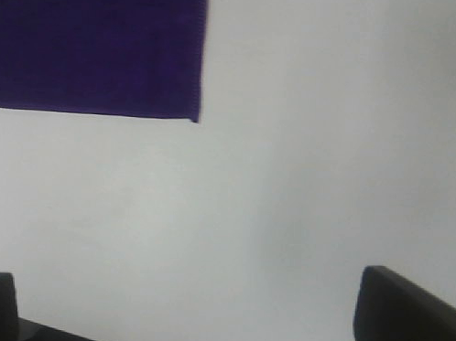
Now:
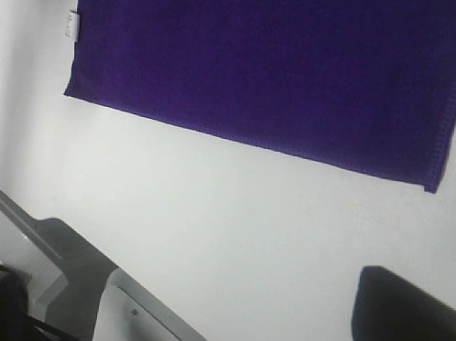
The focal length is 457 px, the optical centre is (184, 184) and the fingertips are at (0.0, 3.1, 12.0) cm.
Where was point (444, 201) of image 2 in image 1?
[208, 127]
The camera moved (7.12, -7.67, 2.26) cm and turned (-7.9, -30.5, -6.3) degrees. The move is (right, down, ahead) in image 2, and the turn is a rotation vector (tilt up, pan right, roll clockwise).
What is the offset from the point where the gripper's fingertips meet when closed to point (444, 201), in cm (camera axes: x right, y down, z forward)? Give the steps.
In image 1: (208, 127)
Lens distortion: small
With the camera's turn undone = (208, 127) rotated by (7.9, 30.5, 6.3) degrees = (504, 61)
Disparity in y = 61 - 201 = -140 px
Pixels from centre = 61 - 184 = -123 px
Depth = (focal length * move down - pixels from centre * move ahead) / disparity = (457 * (-7.67) - (-123) * 2.26) / (-140) = (-3505.19 - (-277.98)) / (-140) = -3227.21 / (-140) = 23.1 cm
Right of the camera = (x - centre x) * depth / focal length = (444 - 184) * 23.1 / 457 = 13.1 cm
Down from the camera = (y - centre y) * depth / focal length = (201 - 184) * 23.1 / 457 = 0.9 cm
From the fingertips = (right, down, depth) - fingertips = (13.1, 0.9, 23.1) - (0.0, 3.1, 12.0) = (13.1, -2.2, 11.1) cm
Between the fingers? no
